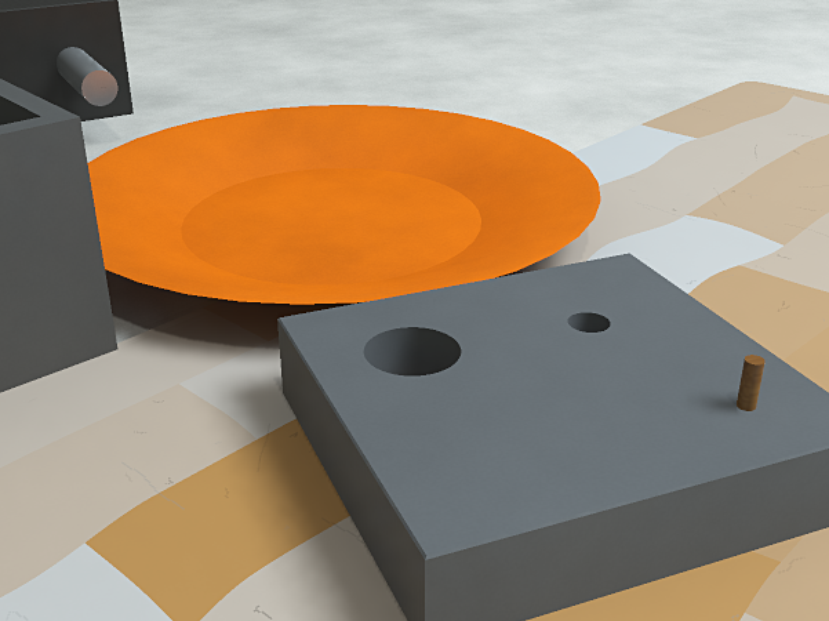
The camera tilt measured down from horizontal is 28 degrees.
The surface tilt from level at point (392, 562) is 90 degrees.
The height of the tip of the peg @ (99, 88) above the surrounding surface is 5.0 cm.
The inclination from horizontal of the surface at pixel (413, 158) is 22 degrees.
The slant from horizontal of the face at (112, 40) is 90 degrees.
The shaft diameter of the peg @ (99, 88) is 1.6 cm.
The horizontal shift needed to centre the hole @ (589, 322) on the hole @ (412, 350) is 4.9 cm.
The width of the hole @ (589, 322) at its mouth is 1.1 cm.
